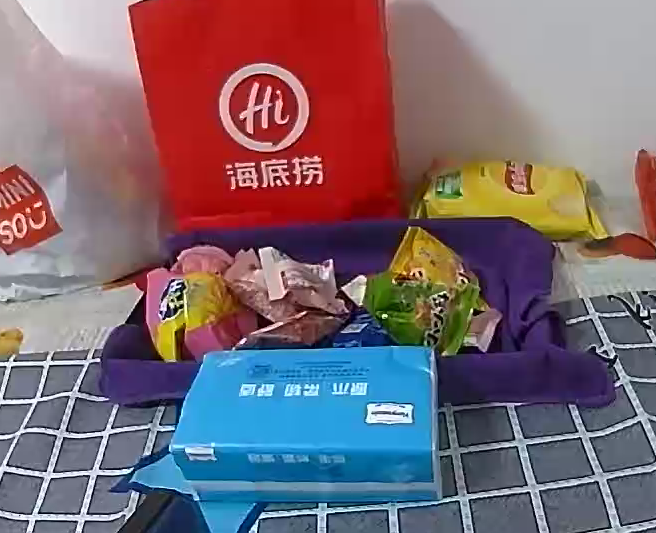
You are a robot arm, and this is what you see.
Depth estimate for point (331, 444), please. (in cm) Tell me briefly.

I'd say 32.7 cm.

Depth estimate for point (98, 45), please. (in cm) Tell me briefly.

I'd say 64.8 cm.

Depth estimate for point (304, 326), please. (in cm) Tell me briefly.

I'd say 47.4 cm.

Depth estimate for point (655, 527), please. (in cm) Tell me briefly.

I'd say 29.2 cm.

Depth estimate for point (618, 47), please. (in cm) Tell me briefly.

I'd say 58.6 cm.

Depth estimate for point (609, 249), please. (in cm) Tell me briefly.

I'd say 55.5 cm.

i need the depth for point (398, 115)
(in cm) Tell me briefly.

That's 65.9 cm.

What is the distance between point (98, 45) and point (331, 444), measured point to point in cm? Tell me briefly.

They're about 54.8 cm apart.

